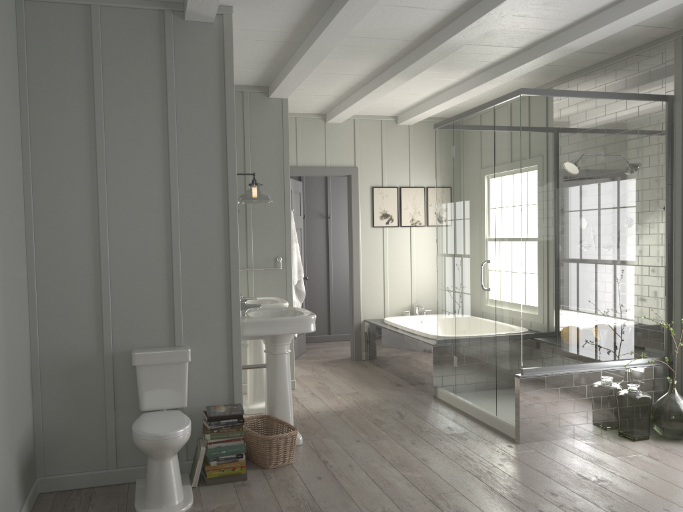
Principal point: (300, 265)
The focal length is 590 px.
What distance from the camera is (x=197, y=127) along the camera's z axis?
3.46m

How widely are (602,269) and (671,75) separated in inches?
57.7

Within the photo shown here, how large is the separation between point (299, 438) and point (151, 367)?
1223 mm

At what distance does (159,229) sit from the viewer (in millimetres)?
3435

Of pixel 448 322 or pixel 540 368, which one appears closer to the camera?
pixel 540 368

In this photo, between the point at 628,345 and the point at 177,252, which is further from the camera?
the point at 628,345

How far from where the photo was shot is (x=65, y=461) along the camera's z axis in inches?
132

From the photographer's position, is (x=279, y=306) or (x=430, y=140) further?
(x=430, y=140)

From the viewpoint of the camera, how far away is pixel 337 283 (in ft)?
26.3

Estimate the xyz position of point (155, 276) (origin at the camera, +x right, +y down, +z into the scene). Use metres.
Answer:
(-0.84, 0.06, 3.44)

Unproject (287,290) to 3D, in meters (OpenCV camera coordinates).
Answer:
(-0.12, 0.23, 5.45)

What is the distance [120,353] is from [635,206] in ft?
11.8

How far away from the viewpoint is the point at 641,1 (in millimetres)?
3393

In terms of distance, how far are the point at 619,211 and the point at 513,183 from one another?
0.81m

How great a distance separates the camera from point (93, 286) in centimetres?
336

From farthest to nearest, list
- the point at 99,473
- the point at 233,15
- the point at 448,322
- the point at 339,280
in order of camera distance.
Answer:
1. the point at 339,280
2. the point at 448,322
3. the point at 233,15
4. the point at 99,473

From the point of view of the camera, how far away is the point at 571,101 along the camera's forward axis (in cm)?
398

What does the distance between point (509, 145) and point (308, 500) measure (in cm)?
264

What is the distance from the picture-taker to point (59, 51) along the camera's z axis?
10.7 ft

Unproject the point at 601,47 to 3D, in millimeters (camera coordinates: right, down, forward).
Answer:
(2247, -1628, 4396)

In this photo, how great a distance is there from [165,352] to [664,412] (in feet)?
10.7

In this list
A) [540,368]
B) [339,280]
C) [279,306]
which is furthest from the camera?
[339,280]

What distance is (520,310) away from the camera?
3960 millimetres
